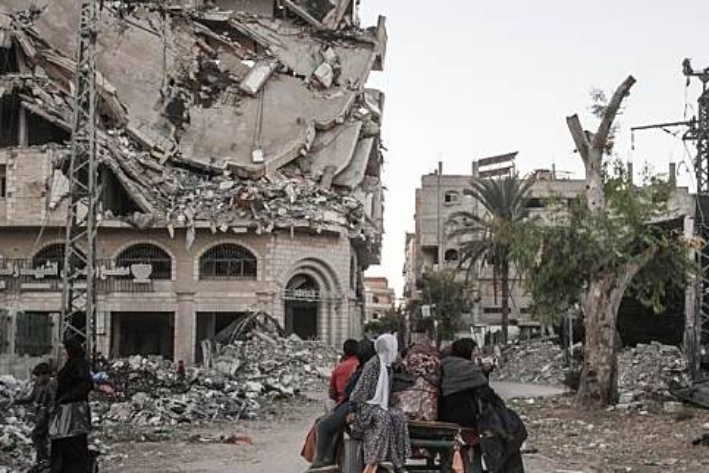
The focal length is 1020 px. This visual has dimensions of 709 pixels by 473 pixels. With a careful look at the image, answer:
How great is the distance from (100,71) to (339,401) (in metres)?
51.5

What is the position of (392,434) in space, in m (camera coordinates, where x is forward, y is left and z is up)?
(9.34, -0.35, -1.82)

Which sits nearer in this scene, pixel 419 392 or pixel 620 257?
pixel 419 392

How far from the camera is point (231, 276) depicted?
53.5 metres

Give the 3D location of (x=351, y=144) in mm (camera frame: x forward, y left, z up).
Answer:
(59190, 162, 5298)

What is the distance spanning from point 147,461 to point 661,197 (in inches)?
532

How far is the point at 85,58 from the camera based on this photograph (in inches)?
1121

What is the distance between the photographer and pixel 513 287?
2964 inches

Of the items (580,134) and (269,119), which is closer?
(580,134)

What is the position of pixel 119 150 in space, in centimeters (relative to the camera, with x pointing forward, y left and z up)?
(5368, 1220, 445)

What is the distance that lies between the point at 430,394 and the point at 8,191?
46.4 meters

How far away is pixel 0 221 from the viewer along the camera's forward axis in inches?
2055

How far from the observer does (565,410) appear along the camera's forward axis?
953 inches

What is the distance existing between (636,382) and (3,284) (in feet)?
112

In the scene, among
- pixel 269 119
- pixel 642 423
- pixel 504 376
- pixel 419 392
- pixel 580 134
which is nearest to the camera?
pixel 419 392

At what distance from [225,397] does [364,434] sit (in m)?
18.3

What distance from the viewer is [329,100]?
60.2 meters

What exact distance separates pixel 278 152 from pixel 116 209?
30.7 feet

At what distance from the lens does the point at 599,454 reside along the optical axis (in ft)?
52.9

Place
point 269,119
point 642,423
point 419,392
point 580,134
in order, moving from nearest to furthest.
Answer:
point 419,392 < point 642,423 < point 580,134 < point 269,119

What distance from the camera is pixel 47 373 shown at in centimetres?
1252

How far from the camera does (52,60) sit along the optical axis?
57.0 m
